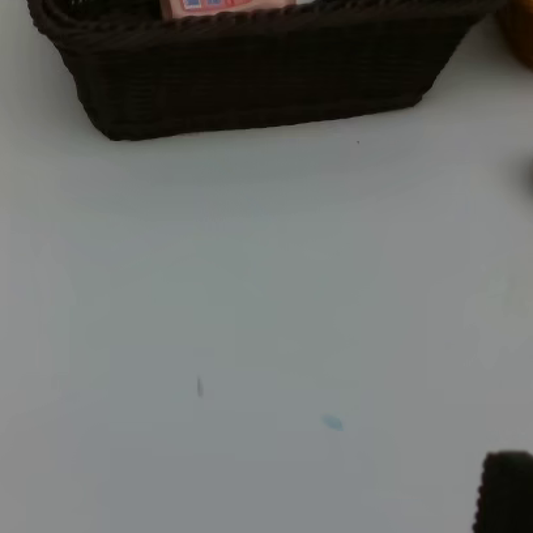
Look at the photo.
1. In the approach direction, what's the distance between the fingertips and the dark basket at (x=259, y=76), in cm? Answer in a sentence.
Looking down the gripper's axis, the fingertips are behind the dark basket at (x=259, y=76) by 42.0 centimetres.
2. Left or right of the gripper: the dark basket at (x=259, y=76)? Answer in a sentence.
Relative to my fingers, the dark basket at (x=259, y=76) is on my right.
